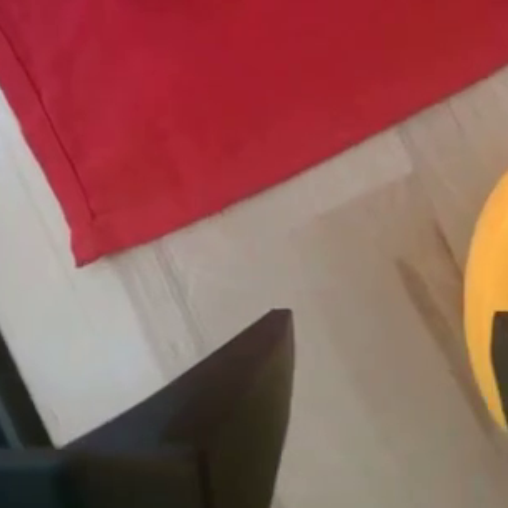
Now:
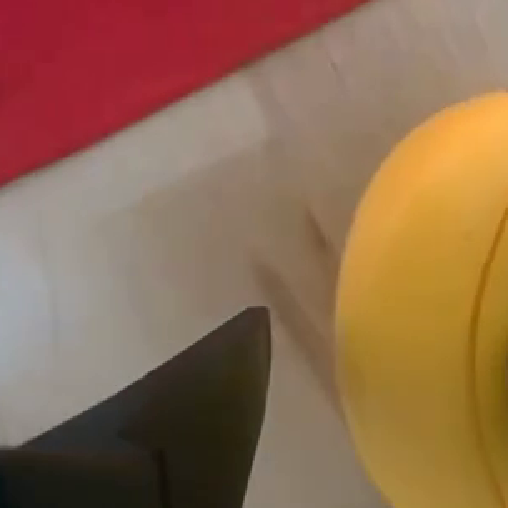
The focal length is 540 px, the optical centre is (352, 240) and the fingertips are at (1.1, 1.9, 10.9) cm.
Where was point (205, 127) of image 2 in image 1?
[366, 165]
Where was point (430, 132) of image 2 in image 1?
out of view
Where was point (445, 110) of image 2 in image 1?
out of view
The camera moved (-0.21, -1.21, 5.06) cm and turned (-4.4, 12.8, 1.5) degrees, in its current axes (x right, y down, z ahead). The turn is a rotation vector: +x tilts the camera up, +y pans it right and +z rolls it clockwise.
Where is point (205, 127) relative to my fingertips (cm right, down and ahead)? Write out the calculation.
Match in image 1: (366, 165)
Lens distortion: small
Corrected for the turn = (366, 165) rotated by (4.4, -12.8, -1.5) degrees = (241, 121)
Parallax in x = 241 - 205 = 36 px
Pixels from centre = 241 - 352 = -111 px
Depth = (focal length * move right - pixels from centre * move ahead) / parallax = (540 * (-0.21) - (-111) * 5.06) / 36 = (-113.4 - (-561.66)) / 36 = 448.26 / 36 = 12.5 cm
Right of the camera = (x - centre x) * depth / focal length = (205 - 352) * 12.5 / 540 = -3.4 cm
Down from the camera = (y - centre y) * depth / focal length = (127 - 240) * 12.5 / 540 = -2.6 cm
From the fingertips = (right, down, depth) - fingertips = (-3.4, -2.6, 12.5) - (1.1, 1.9, 10.9) = (-4.5, -4.5, 1.6) cm
Is that point where the fingertips would close? no
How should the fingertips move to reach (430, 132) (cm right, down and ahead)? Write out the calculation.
Match in image 1: out of view, so can't triangulate
Depth: about 10.0 cm
Right of the camera = (x - centre x) * depth / focal length = (430 - 352) * 10.0 / 540 = 1.4 cm
Down from the camera = (y - centre y) * depth / focal length = (132 - 240) * 10.0 / 540 = -2.0 cm
From the fingertips = (right, down, depth) - fingertips = (1.4, -2.0, 10.0) - (1.1, 1.9, 10.9) = (0.3, -3.9, -0.9) cm
Is that point where the fingertips would close? no
